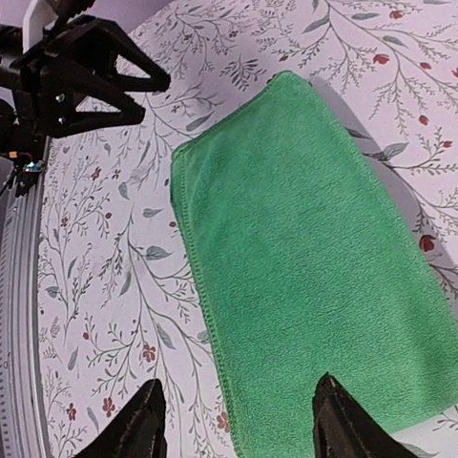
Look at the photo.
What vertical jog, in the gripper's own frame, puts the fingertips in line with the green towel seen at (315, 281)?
Down 25 millimetres.
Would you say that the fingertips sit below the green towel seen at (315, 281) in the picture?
Yes.
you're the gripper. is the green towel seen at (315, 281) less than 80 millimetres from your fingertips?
No.
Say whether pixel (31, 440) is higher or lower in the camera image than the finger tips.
Lower.
